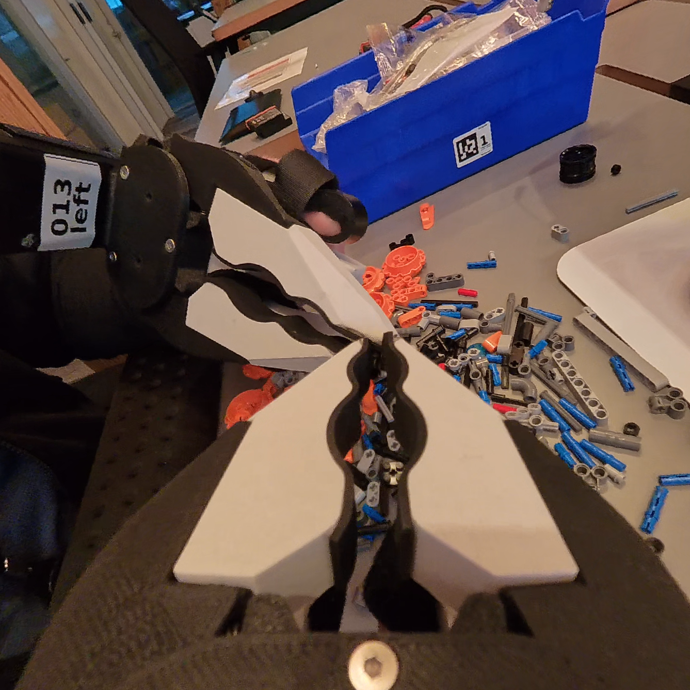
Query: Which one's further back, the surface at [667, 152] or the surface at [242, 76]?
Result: the surface at [242, 76]
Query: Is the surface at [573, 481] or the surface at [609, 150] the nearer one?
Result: the surface at [573, 481]
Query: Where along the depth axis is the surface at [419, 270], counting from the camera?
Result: 14.3 inches
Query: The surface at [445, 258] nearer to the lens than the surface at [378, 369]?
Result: no
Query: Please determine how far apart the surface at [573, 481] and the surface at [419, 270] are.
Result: 12.0 inches
